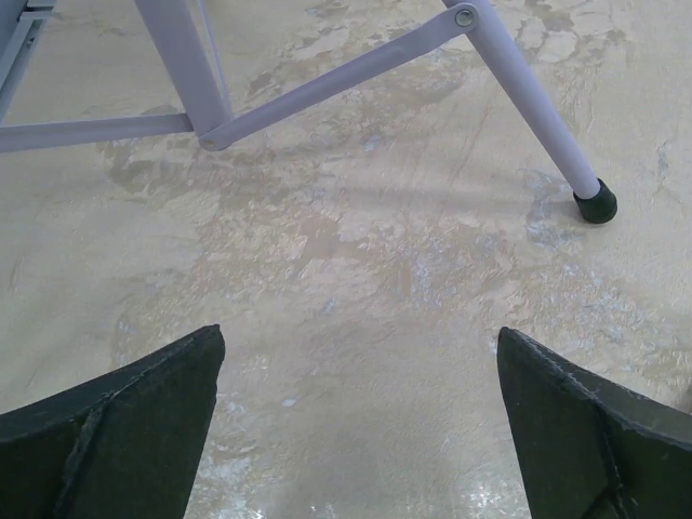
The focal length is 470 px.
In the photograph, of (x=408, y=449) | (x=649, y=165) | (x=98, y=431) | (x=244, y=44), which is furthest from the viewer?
(x=244, y=44)

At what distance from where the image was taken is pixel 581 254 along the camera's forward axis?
252mm

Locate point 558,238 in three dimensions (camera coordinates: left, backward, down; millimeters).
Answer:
(-122, -257, -12)

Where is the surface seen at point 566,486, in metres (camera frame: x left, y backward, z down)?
(-0.045, -0.091, 0.046)

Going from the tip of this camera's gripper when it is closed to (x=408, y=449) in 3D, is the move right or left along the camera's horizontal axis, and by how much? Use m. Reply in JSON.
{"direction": "right", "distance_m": 0.024}

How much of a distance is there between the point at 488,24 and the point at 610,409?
148mm

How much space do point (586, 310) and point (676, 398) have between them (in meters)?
0.06

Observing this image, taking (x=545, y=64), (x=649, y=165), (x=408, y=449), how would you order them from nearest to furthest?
1. (x=408, y=449)
2. (x=649, y=165)
3. (x=545, y=64)

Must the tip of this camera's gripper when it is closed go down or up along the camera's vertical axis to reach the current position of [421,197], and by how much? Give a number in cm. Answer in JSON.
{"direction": "up", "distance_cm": 6.3}

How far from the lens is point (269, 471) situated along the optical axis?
0.21 metres

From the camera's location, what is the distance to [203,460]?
0.697 ft

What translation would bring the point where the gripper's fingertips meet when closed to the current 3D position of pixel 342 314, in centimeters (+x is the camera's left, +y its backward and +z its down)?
(0.6, -9.5, 0.3)

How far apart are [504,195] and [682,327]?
11.9cm

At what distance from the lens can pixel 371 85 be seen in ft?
1.08

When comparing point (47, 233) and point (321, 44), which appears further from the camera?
point (321, 44)

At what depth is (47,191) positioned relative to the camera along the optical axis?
295mm

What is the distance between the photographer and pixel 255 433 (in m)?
0.22

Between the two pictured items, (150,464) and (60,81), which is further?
(60,81)

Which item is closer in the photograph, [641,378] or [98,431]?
[98,431]

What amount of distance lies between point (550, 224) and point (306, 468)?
18.7 centimetres

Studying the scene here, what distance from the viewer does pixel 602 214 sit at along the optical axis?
0.25 metres

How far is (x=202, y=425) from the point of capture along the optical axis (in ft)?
0.44

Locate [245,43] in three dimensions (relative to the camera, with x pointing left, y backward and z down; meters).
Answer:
(0.075, -0.358, -0.163)

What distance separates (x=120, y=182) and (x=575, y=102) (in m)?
0.30

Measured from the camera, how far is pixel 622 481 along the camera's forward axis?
6.9 cm

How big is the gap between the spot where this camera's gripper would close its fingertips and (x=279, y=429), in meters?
0.09

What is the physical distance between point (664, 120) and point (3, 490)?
373mm
